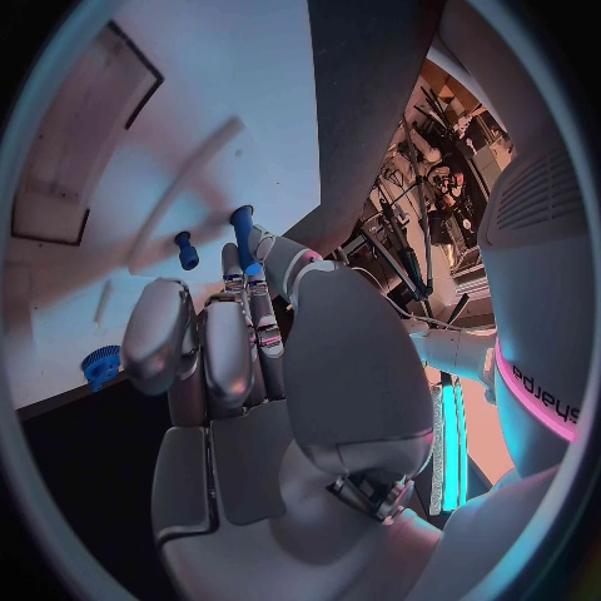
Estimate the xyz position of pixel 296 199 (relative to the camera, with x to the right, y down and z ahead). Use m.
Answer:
(0.000, -0.092, 0.182)

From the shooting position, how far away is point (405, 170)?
6.400ft

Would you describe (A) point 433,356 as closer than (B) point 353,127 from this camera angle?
No

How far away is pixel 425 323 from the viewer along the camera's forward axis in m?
0.39

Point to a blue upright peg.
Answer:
(244, 233)

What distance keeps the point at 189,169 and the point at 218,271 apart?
0.12 m

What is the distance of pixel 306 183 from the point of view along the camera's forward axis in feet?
0.55

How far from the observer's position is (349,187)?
24.6 centimetres

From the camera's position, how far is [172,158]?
6.1cm

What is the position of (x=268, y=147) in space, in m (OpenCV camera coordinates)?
(-0.019, -0.085, 0.099)

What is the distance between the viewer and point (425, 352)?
368mm

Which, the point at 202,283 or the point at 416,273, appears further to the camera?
the point at 416,273

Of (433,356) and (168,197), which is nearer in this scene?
(168,197)

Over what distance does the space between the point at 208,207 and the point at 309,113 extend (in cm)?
9.1

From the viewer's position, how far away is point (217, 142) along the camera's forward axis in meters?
0.07

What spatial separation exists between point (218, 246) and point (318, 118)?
12.6 centimetres

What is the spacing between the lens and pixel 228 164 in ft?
0.29
